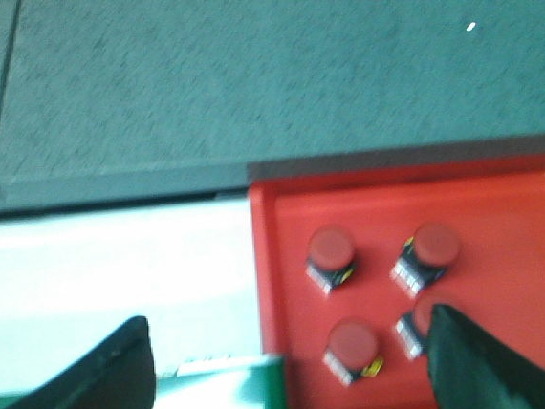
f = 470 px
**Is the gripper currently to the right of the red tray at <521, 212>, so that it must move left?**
no

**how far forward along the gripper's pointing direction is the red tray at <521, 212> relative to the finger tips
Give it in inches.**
approximately 13.5 in

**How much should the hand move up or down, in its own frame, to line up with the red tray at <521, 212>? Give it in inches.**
down: 3.4 in

